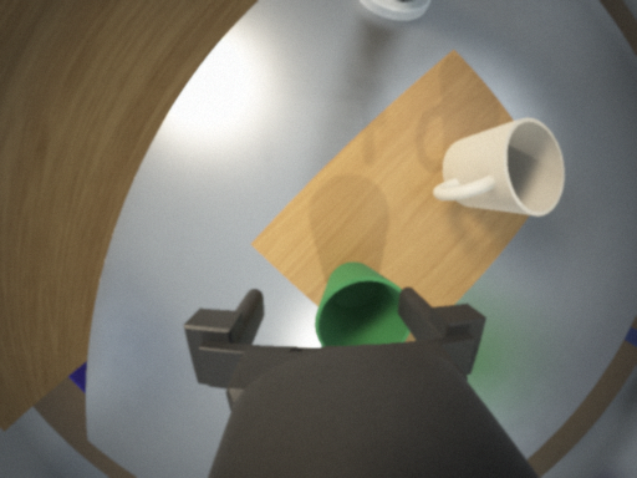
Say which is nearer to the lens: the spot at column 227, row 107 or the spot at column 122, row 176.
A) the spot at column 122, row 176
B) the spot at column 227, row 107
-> B
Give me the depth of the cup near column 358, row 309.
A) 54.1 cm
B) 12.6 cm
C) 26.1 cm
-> C
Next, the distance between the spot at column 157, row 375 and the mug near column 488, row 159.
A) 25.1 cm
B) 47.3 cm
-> B
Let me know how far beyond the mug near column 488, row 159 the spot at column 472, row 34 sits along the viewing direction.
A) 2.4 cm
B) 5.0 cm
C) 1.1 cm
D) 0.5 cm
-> B
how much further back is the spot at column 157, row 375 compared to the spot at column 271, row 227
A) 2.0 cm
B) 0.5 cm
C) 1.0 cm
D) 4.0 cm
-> D
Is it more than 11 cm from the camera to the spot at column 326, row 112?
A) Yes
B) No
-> A
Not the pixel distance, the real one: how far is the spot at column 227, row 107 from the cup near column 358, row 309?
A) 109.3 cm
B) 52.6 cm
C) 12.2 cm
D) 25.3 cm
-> D
